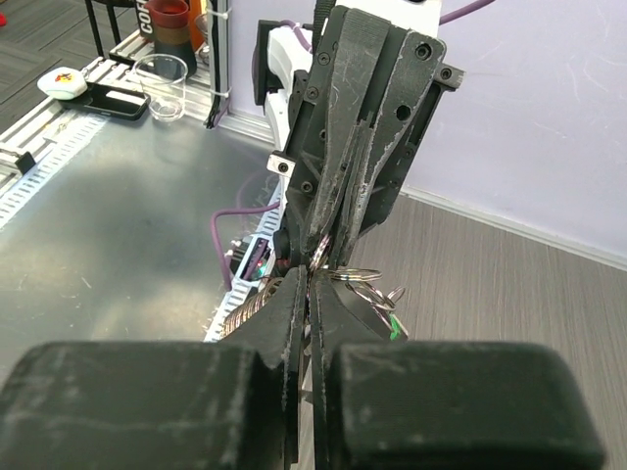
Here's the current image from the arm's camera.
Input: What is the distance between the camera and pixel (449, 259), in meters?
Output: 0.647m
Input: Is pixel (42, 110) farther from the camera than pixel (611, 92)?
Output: yes
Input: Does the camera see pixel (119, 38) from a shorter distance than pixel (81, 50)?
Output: yes
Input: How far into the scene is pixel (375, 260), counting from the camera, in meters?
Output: 0.621m
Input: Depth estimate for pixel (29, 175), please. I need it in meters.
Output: 0.599m
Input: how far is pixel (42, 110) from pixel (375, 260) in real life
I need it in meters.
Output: 0.649m
